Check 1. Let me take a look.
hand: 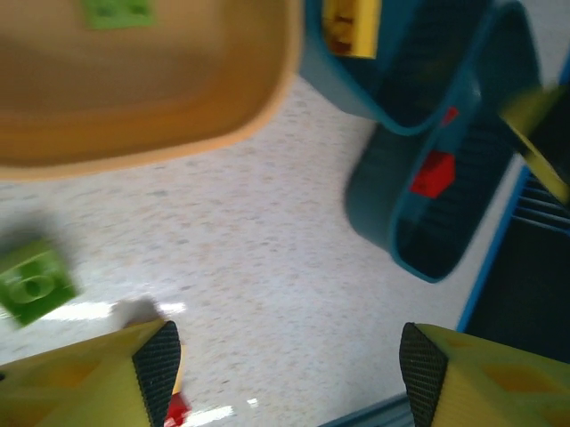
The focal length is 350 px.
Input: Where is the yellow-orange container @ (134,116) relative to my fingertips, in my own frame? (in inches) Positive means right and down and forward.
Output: [-3.4, -1.3, +4.9]
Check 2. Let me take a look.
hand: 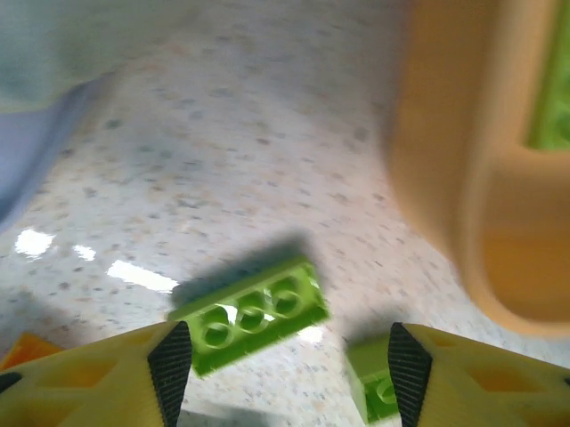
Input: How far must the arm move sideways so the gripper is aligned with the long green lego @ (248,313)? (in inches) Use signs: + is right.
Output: -0.7
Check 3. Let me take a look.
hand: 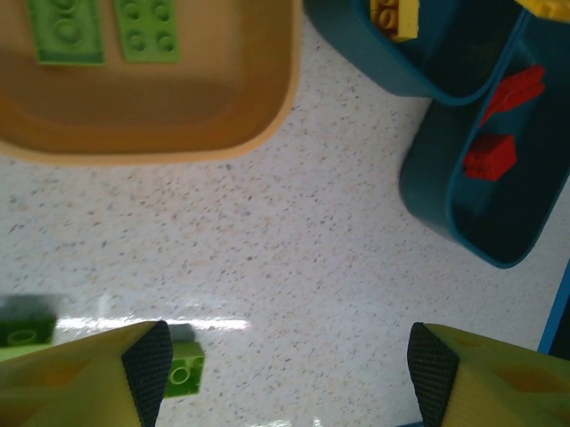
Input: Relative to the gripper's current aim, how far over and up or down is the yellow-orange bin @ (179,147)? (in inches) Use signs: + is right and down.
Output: [-2.3, -0.8]
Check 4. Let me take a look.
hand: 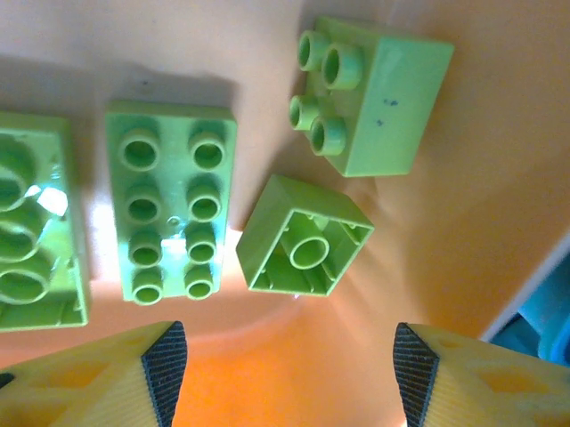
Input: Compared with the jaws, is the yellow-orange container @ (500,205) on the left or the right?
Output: right
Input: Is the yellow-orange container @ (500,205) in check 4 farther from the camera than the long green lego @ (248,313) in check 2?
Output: No
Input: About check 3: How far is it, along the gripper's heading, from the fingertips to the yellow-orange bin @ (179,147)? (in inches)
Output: 4.3
